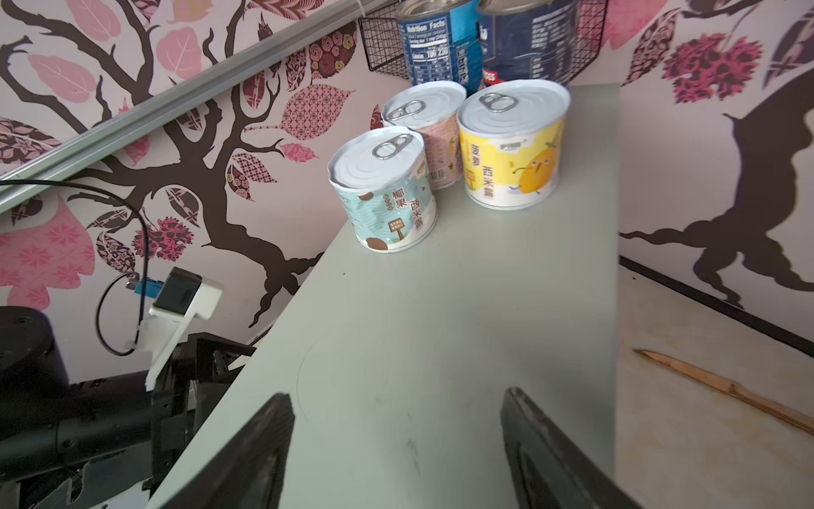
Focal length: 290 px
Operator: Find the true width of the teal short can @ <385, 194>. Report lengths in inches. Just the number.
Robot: 2.6
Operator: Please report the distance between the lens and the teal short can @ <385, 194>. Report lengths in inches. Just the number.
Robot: 7.5
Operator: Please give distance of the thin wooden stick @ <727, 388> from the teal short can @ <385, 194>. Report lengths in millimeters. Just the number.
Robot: 542
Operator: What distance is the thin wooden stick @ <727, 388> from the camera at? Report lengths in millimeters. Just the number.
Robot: 387
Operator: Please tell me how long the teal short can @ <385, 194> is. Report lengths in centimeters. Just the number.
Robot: 9.5
